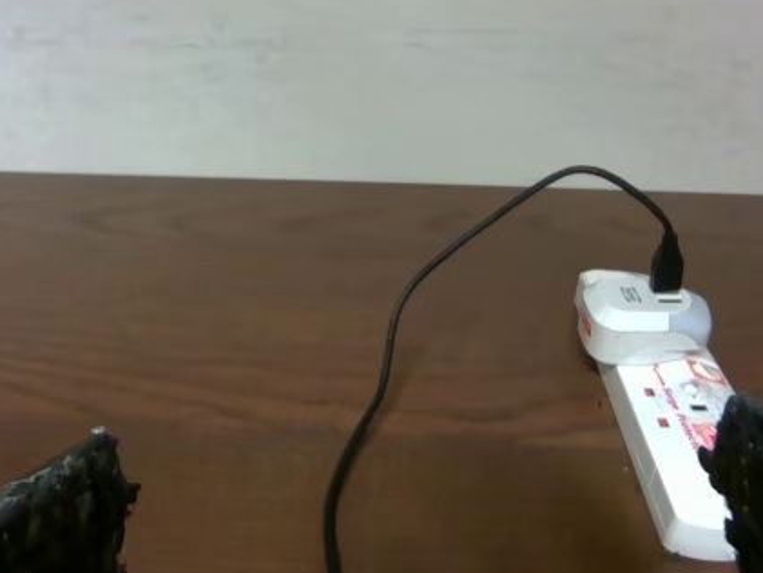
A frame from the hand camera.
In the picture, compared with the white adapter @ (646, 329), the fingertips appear lower.
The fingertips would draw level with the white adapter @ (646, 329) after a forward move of 20.5 cm.
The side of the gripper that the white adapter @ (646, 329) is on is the right.
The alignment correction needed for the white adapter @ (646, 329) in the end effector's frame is 13.5 cm right and 9.8 cm down.
